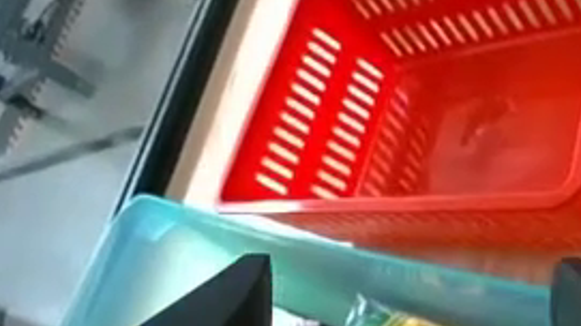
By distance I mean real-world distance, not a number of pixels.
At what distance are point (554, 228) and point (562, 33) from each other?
102mm

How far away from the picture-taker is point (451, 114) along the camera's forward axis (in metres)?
0.278

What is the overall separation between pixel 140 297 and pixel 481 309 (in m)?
0.167

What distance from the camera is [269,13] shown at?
44.1 centimetres

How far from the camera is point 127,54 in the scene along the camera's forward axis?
7.833 feet

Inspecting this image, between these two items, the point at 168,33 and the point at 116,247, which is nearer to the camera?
the point at 116,247

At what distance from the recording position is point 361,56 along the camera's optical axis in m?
0.305

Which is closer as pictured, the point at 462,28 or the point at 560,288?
the point at 560,288

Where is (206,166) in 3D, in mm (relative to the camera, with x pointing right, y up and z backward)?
(-47, -2, -410)

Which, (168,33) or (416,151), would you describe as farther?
(168,33)

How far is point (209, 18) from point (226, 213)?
0.226 m

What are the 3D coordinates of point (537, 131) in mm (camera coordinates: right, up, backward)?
(89, 11, -242)

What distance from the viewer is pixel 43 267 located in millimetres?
1999

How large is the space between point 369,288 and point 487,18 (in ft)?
0.399

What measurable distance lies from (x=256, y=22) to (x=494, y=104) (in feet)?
0.712

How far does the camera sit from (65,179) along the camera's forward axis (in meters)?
2.226

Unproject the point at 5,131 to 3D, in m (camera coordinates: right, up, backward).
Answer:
(-1.153, 0.126, -2.953)

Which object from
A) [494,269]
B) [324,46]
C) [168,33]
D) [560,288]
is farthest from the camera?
[168,33]

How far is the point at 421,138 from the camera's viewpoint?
28.5cm

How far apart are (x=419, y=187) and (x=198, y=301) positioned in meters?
0.195

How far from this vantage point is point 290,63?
29.0 cm

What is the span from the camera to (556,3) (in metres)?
0.243

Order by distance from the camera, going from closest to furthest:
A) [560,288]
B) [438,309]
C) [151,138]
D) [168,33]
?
[560,288] → [438,309] → [151,138] → [168,33]
